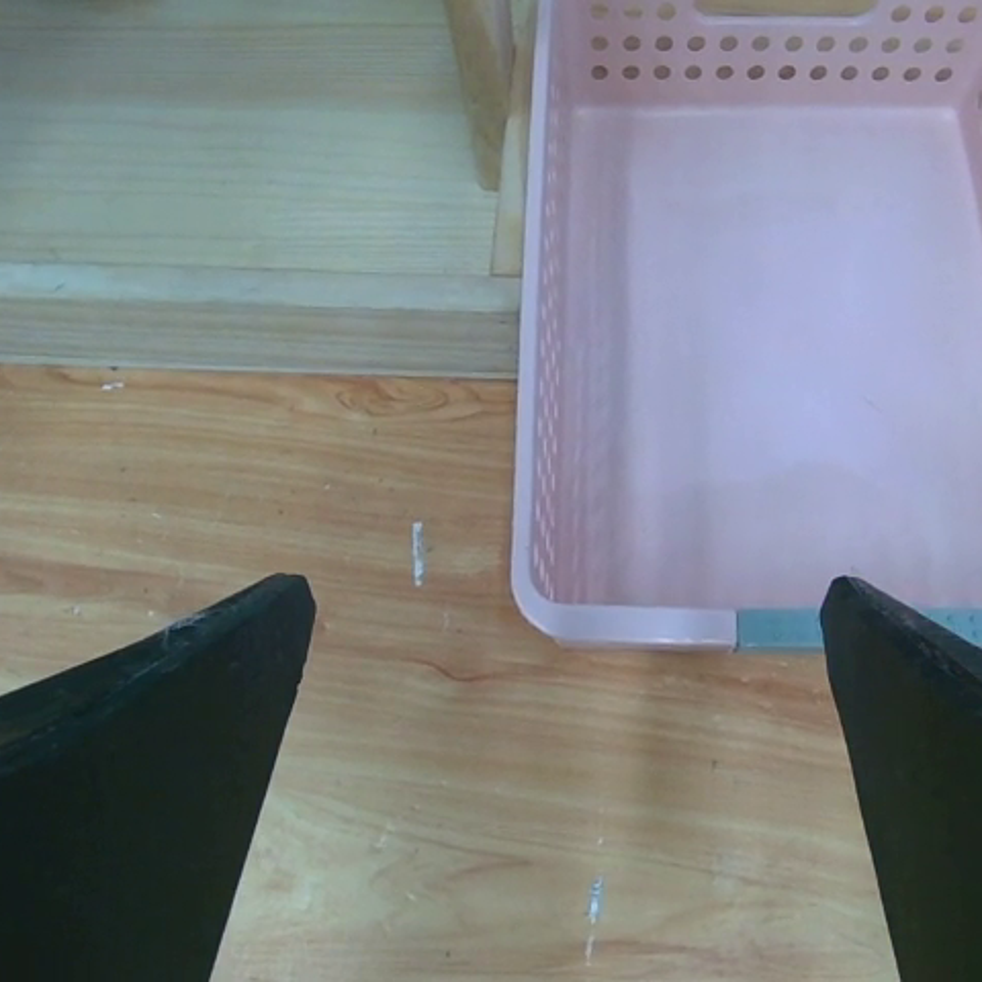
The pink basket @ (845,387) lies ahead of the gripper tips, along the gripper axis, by 0.191 m.
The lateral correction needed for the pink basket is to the right.
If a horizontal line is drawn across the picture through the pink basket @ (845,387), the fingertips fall below it.
